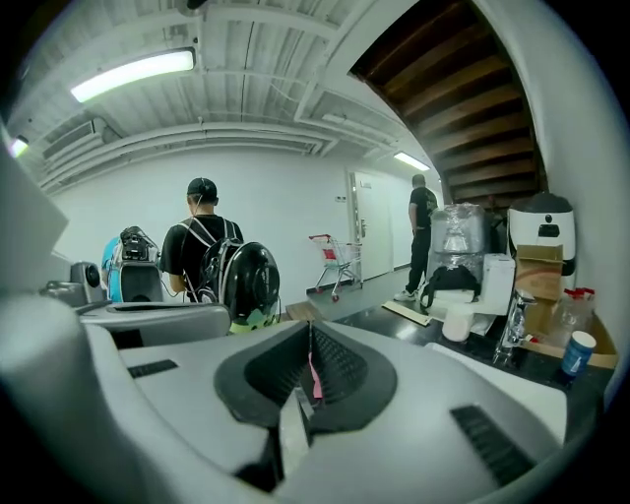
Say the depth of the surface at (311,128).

approximately 1.66 m

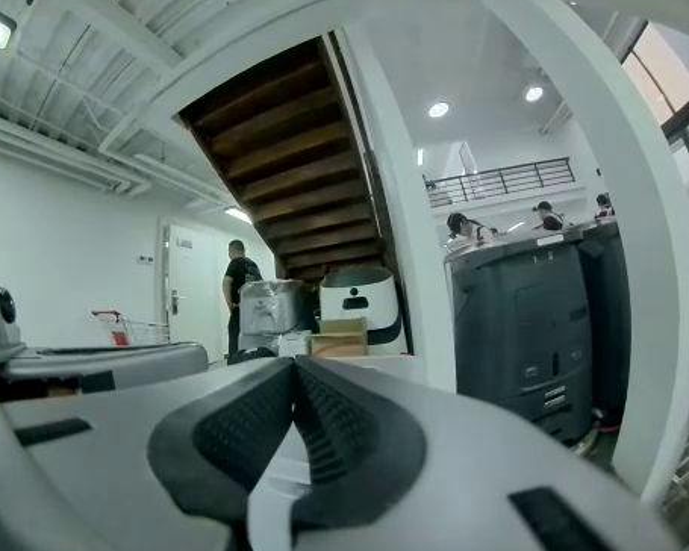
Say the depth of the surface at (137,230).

approximately 1.93 m

